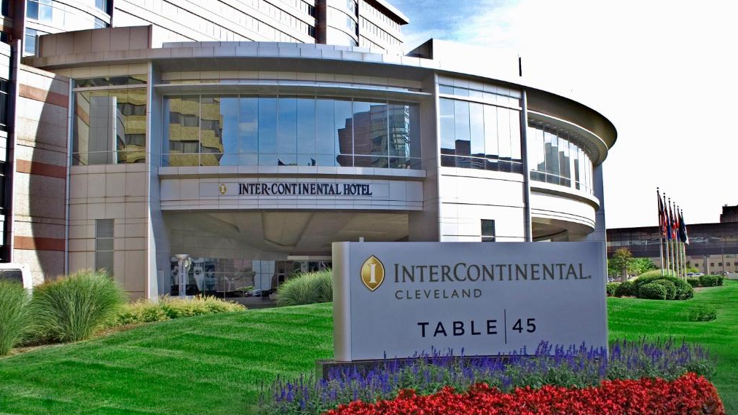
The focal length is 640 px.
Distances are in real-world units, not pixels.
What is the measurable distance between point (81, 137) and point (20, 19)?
66.8ft

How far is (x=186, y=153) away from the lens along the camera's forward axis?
2738 centimetres

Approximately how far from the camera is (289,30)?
65.9m

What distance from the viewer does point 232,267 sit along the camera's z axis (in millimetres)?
34602

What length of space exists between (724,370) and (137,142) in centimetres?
2295

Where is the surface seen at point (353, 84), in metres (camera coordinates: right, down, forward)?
(-0.68, -5.46, 28.29)

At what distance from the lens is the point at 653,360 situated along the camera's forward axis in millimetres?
9172

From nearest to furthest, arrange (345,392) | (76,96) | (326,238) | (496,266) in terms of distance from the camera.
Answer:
1. (345,392)
2. (496,266)
3. (76,96)
4. (326,238)

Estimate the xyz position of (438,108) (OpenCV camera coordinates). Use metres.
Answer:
(3.10, -4.46, 28.51)

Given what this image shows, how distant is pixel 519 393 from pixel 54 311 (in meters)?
12.0

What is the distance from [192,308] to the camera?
20820 millimetres

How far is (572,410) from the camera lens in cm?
750

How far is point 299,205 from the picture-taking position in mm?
27470

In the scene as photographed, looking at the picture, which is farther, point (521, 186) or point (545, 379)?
point (521, 186)

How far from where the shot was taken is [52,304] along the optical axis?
15.5 m

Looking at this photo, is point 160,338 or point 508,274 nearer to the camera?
point 508,274

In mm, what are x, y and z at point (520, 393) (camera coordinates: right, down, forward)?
(1803, 2215, 7572)

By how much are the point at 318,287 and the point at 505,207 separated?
10735mm

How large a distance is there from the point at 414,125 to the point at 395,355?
21.7 metres

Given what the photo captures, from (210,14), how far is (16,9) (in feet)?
56.6

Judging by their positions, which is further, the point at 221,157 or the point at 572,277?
the point at 221,157

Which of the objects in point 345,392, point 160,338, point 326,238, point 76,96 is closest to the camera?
point 345,392

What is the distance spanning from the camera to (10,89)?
2521 centimetres
